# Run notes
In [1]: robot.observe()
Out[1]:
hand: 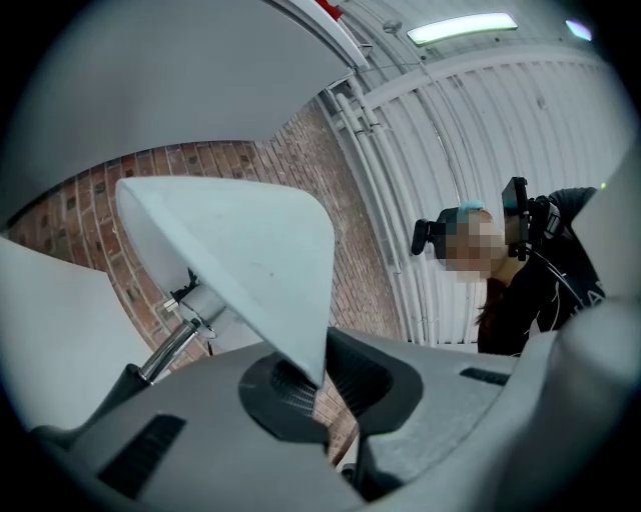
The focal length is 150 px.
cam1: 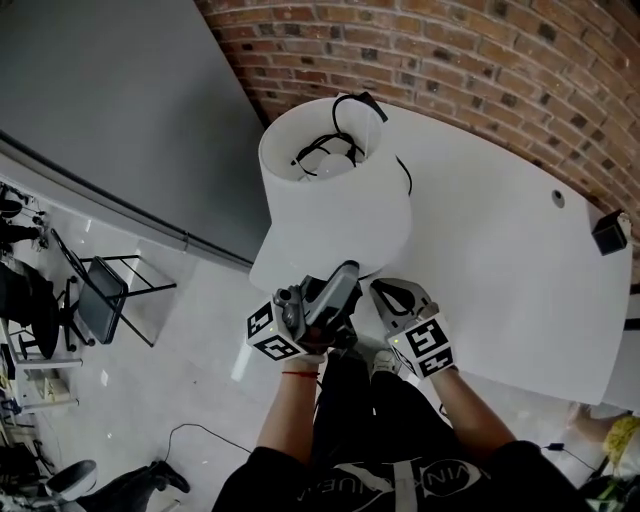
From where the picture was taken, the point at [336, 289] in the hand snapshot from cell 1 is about 96cm away.
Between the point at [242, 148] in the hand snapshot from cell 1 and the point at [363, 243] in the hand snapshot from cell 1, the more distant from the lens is the point at [363, 243] in the hand snapshot from cell 1.
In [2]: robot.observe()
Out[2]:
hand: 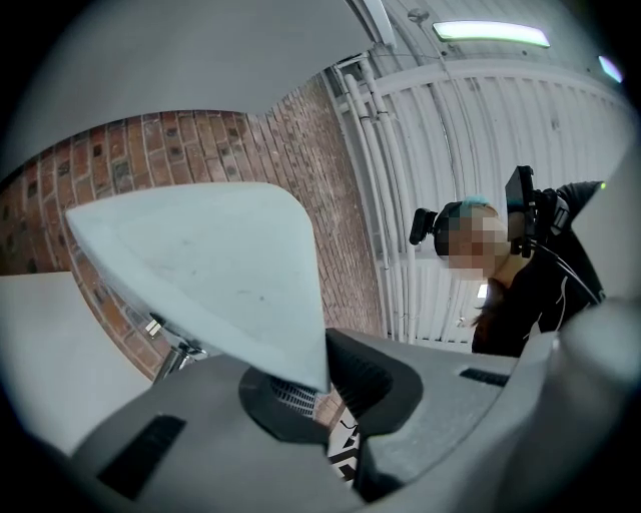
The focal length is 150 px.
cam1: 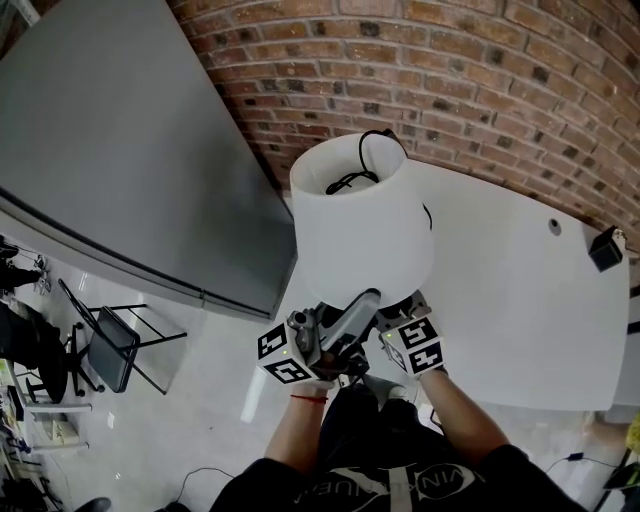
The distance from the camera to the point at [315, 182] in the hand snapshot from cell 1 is 98cm.
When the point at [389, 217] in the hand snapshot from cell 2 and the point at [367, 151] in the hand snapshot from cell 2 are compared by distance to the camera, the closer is the point at [367, 151] in the hand snapshot from cell 2.
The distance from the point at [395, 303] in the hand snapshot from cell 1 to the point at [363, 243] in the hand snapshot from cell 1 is 108cm.
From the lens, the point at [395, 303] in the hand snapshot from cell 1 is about 186cm away.
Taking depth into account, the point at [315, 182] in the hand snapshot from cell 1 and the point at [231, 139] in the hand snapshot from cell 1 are 60cm apart.
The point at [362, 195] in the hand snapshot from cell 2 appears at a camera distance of 153cm.
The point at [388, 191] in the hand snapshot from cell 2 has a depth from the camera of 131cm.
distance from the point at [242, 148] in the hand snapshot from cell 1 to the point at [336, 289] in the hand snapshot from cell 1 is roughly 95cm
